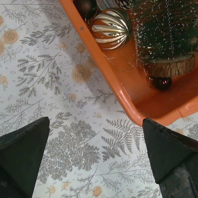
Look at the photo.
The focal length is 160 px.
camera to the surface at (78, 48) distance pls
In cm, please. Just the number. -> 33.9
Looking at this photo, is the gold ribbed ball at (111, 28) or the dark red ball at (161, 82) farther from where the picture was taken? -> dark red ball
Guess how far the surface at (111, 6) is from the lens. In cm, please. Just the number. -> 32.1
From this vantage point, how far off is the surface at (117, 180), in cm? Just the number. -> 34.2
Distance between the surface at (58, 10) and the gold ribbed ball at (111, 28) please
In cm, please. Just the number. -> 14.0
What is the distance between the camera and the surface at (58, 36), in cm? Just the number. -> 33.5
